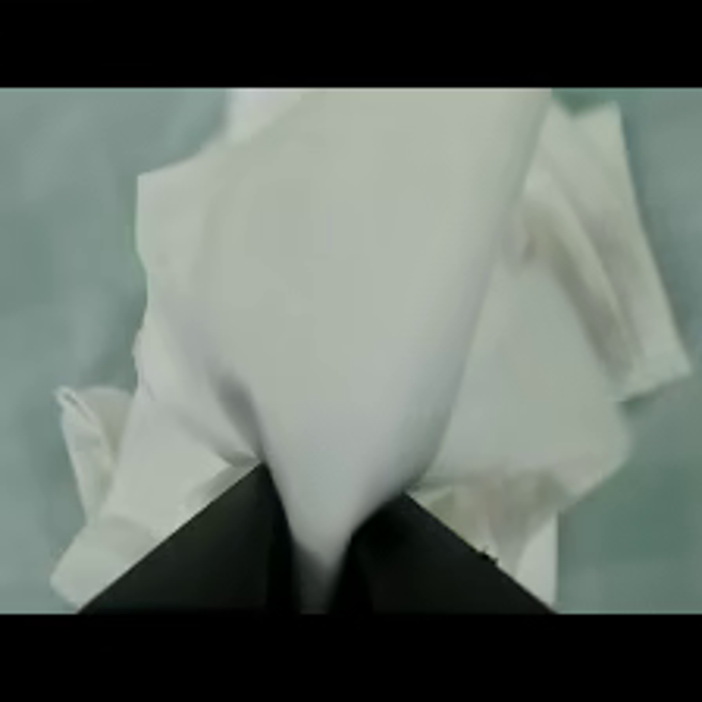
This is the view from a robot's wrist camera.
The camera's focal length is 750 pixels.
**Which is closer to the camera if you compare pixel x=133, y=305 and pixel x=606, y=199?**
The nearer one is pixel x=606, y=199.

**How far into the scene is pixel x=67, y=462, counting from the camera (cm)? Round it.**
Pixel x=67, y=462 sits about 35 centimetres away.

**So how far is pixel x=67, y=462 from pixel x=133, y=305 (cm)? Round it.**
Looks like 8 centimetres.

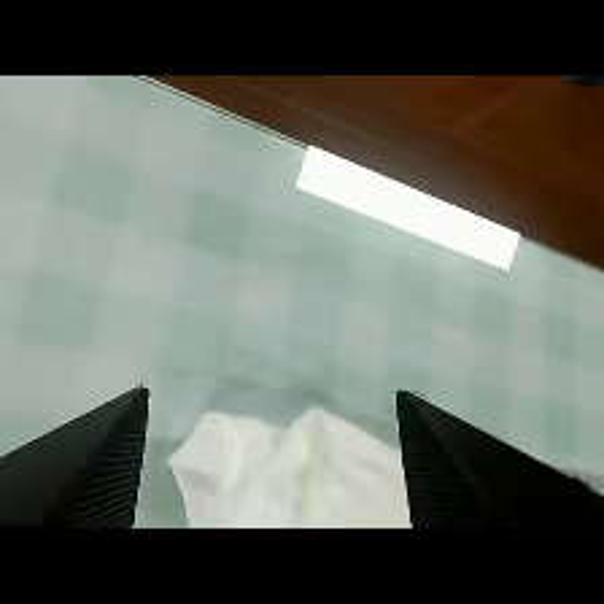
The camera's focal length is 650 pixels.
**Which is closer to the camera if you compare pixel x=440, y=370 and pixel x=79, y=128?**
The nearer one is pixel x=79, y=128.

**How far into the scene is pixel x=44, y=489, counting from the camera (cm)? Round it.**
Pixel x=44, y=489 sits about 8 centimetres away.

**So how far is pixel x=508, y=295 from pixel x=41, y=330 (cm)? Round it.**
Looks like 35 centimetres.

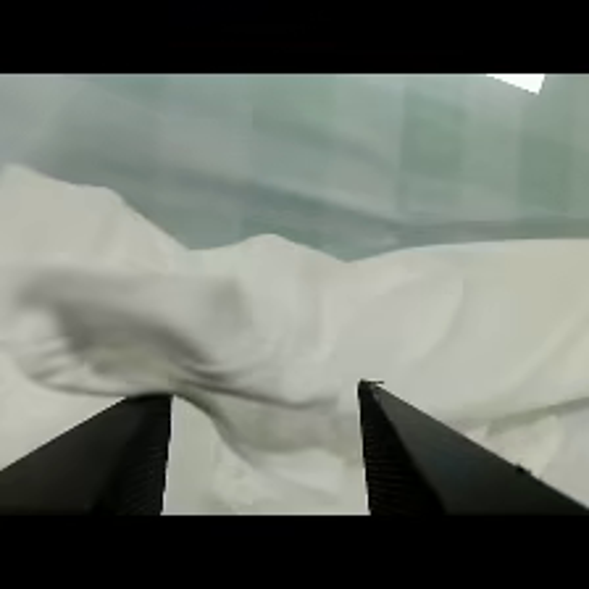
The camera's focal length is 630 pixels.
**Which is closer to the camera if you compare pixel x=471, y=230 and pixel x=156, y=90?**
The nearer one is pixel x=156, y=90.

**How far into the scene is pixel x=482, y=195, counting from the camera (cm)? Round it.**
Pixel x=482, y=195 sits about 32 centimetres away.

**So how far is pixel x=471, y=230 from pixel x=182, y=117 (cm)? Round it.**
Looks like 16 centimetres.

